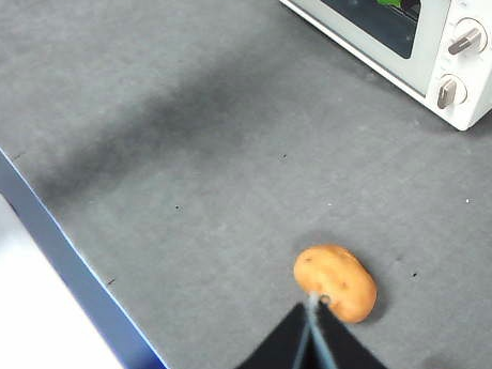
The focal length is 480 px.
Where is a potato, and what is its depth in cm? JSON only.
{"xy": [328, 271], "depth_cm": 47.1}
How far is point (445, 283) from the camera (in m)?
0.518
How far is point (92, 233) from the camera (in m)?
0.547
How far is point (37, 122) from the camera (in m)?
0.620
